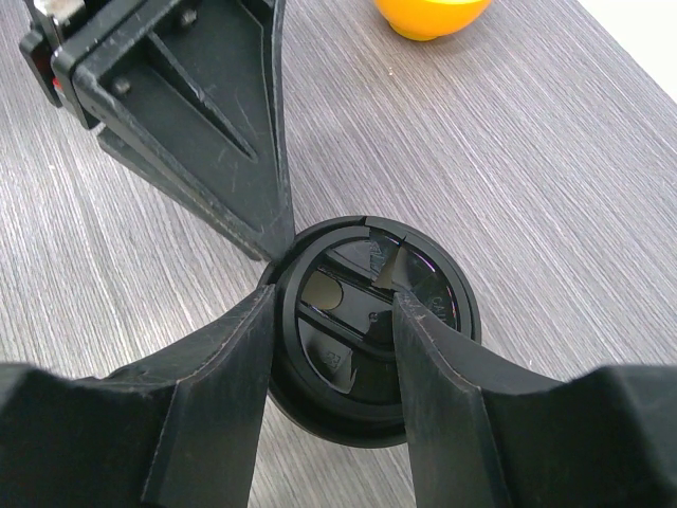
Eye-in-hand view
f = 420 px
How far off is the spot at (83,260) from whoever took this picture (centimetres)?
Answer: about 24.8 cm
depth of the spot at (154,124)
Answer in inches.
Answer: about 4.9 in
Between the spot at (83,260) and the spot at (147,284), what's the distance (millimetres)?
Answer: about 42 mm
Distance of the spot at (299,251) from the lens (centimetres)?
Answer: about 15.6 cm
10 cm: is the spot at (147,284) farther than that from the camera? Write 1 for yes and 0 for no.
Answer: 1
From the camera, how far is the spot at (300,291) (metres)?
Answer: about 0.146 m
